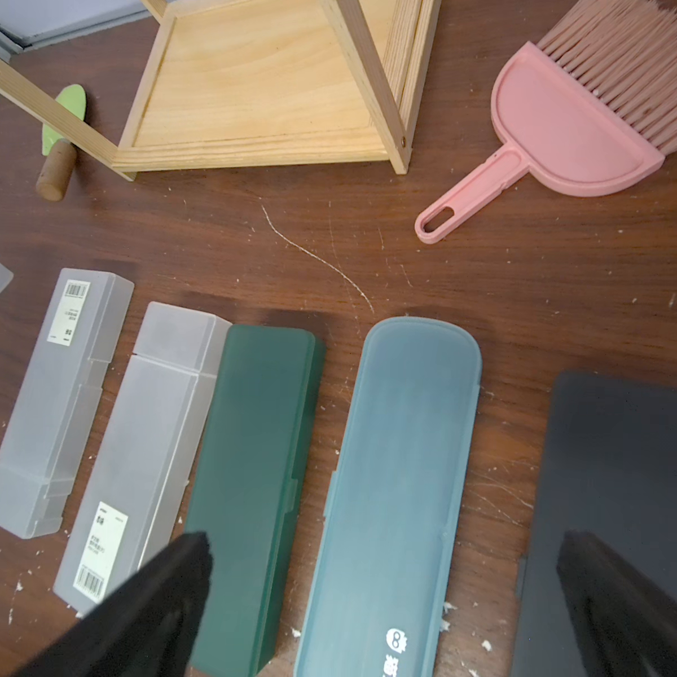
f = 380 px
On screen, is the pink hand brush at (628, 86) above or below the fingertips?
Above.
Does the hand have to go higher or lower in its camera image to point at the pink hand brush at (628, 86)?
Up.
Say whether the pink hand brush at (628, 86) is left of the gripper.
No.
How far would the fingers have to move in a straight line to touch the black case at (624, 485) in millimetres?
147 mm.
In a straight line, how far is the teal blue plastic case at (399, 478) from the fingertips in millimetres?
131 mm.
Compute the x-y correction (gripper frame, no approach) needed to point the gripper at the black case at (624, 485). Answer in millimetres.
120 mm to the right, 49 mm down.
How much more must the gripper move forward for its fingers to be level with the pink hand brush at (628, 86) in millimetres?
218 mm.
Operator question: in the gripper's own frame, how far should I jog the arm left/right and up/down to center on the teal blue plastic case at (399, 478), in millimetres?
18 mm to the right, 79 mm down.
